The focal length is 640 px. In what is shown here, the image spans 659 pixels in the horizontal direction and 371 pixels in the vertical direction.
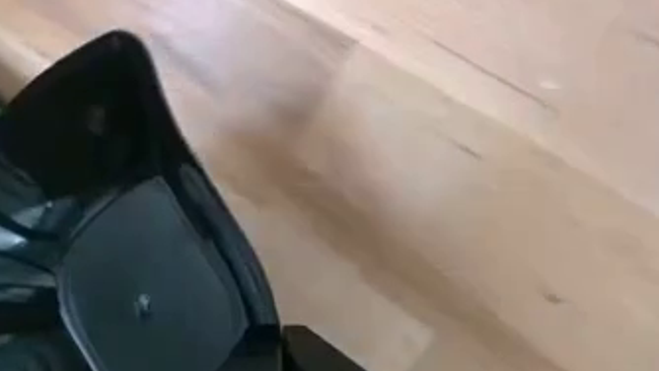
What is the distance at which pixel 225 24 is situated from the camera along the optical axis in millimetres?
157

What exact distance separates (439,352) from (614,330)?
0.03 metres

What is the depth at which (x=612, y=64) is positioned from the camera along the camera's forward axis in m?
0.13

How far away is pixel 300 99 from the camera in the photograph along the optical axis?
15.2cm

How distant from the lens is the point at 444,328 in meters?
0.14

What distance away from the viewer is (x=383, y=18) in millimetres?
146

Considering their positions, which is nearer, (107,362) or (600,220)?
(107,362)

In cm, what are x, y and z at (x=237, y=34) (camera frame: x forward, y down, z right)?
(15.6, -3.6, -2.3)

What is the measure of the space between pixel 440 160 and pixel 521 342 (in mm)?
42

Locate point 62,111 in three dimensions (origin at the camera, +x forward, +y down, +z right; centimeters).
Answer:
(11.8, -1.4, -5.1)

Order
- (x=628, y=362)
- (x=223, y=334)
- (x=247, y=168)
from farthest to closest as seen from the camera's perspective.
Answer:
(x=247, y=168) > (x=628, y=362) > (x=223, y=334)

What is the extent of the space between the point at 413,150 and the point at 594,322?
1.98 inches

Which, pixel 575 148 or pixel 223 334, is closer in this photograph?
pixel 223 334

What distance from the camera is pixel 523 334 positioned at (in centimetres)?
14.0

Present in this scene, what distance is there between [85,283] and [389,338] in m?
0.07

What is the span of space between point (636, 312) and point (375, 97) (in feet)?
0.22

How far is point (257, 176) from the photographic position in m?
0.16

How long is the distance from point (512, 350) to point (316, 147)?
0.201 feet

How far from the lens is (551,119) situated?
13.7 cm

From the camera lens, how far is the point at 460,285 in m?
0.14

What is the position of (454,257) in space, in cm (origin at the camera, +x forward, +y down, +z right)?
(14.4, 1.6, 2.6)

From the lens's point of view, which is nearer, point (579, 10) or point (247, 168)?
point (579, 10)

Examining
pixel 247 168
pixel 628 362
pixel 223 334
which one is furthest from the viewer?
pixel 247 168
